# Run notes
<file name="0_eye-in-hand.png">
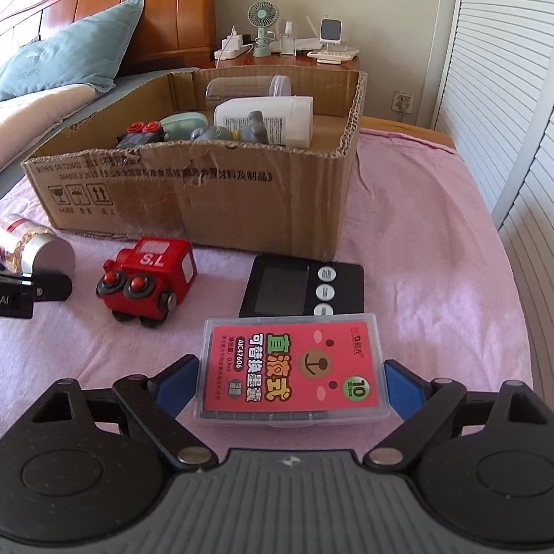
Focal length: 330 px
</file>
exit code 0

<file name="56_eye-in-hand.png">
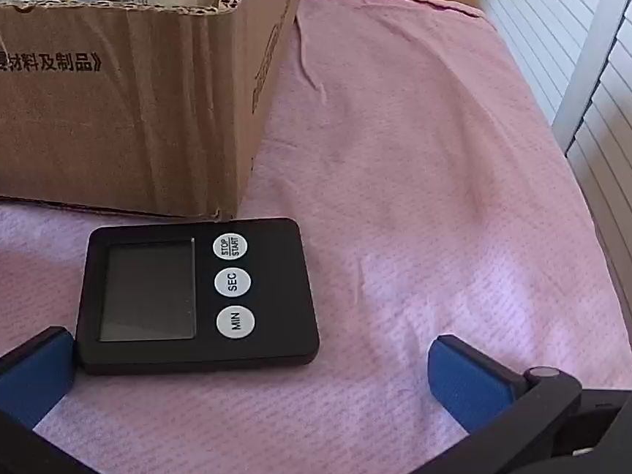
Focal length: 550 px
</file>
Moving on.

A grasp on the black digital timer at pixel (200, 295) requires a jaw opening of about 69 mm.
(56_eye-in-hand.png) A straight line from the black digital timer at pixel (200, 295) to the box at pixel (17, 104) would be 81 mm long.
